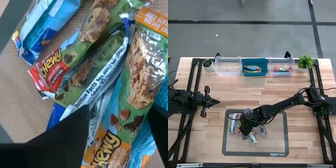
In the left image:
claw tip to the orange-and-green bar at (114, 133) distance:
16 millimetres
